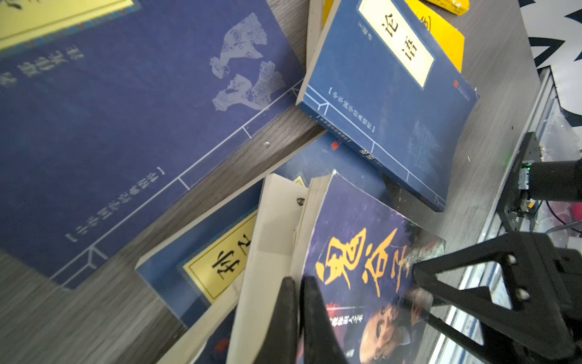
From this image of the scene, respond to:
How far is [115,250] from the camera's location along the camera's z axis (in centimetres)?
10.5

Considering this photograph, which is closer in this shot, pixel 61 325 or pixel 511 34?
pixel 61 325

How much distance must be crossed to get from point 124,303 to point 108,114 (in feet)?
0.31

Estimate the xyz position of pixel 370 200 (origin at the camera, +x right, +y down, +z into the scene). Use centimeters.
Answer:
(4.5, 1.6, 12.8)

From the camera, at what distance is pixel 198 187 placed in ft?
0.43

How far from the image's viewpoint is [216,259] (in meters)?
0.12

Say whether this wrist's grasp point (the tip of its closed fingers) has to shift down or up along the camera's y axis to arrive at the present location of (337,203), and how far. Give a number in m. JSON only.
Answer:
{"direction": "up", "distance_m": 0.036}

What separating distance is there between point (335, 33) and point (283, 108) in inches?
2.35

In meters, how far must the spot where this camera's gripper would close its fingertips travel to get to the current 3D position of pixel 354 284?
0.05

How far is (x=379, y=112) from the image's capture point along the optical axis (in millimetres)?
164

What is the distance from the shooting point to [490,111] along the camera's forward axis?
0.33m

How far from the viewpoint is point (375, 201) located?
0.13 meters

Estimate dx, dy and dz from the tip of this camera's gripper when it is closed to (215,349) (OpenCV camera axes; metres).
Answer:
(-0.043, 0.035, 0.013)

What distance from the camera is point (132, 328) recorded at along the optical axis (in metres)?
0.11

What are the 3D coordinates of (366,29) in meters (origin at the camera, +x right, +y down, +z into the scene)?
(0.053, -0.105, 0.158)

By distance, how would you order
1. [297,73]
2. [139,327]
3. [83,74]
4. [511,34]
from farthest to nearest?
[511,34], [297,73], [139,327], [83,74]

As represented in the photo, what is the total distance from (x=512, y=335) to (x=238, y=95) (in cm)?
22.5

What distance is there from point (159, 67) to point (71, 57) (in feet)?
0.11

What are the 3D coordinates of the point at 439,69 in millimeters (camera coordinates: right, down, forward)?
(140, -98, 203)

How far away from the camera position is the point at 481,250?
0.15 m

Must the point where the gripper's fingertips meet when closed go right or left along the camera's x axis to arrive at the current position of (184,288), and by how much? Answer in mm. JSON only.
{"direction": "left", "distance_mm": 65}

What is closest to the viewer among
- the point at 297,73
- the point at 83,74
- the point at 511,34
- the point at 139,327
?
the point at 83,74

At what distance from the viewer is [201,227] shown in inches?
4.78

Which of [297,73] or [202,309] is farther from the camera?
[297,73]

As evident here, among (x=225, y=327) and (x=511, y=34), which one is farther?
(x=511, y=34)

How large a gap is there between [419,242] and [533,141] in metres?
0.42

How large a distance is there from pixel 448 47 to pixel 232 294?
0.33 metres
